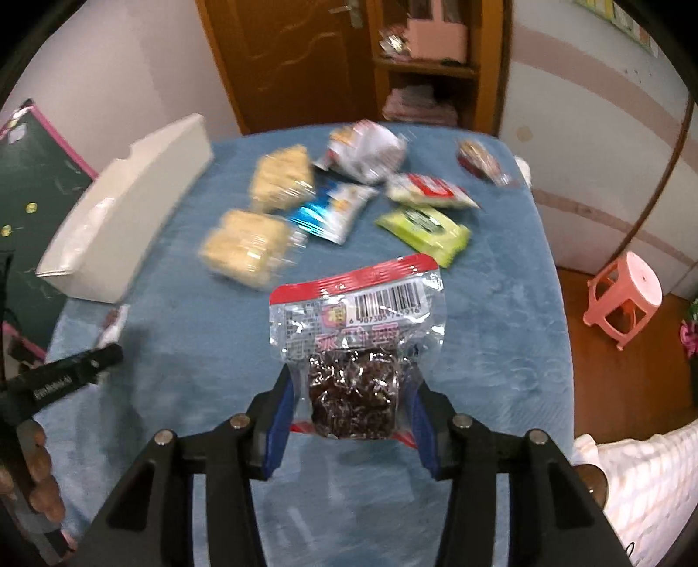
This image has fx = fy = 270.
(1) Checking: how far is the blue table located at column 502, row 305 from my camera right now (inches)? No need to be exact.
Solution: 7 inches
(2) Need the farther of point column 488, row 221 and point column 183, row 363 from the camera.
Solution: Point column 488, row 221
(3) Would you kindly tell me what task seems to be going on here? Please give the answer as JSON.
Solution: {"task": "picking up packaged items from a table, possibly to sort or pack them", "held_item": "clear package with a red top edge and dark contents"}
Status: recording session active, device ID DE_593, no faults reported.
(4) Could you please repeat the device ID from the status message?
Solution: The device ID is DE_593.
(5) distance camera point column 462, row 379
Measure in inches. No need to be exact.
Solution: 6 inches
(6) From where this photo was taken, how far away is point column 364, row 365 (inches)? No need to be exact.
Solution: 4 inches
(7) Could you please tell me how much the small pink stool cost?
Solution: Sorry, the photo can't show its price.
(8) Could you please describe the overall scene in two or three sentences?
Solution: A black gripper with blue fingertips is over a table with a blue covering, where several wrapped items and a white open box can be seen. Around the table there are a brown wooden door, some shelves, a dark green board and a small pink stool. Part of another gripper and someone's fingers are visible at the left edge.
